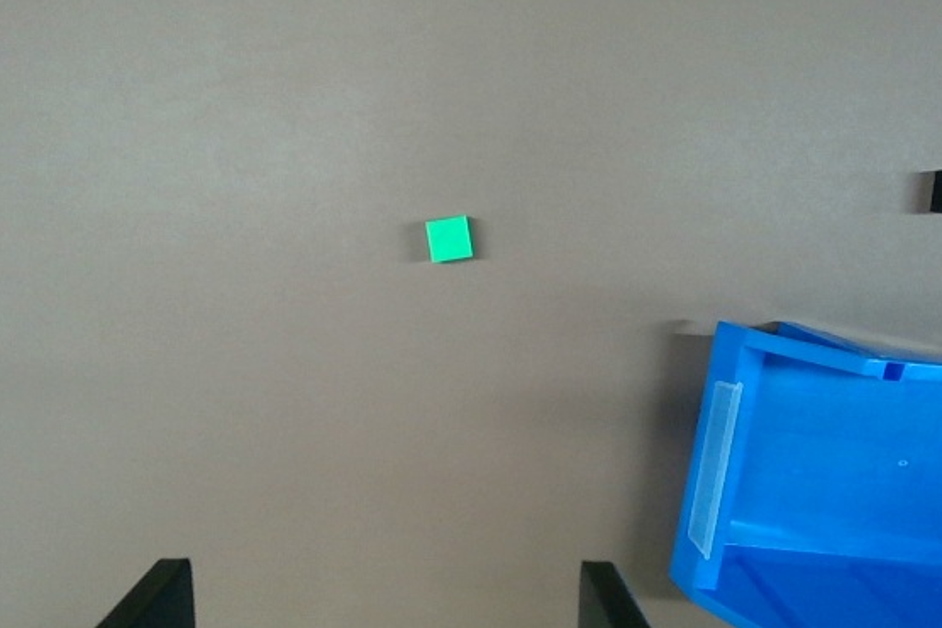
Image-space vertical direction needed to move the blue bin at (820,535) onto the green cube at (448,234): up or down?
up
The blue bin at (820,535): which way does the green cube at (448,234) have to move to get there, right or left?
right
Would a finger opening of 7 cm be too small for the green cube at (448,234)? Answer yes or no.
no
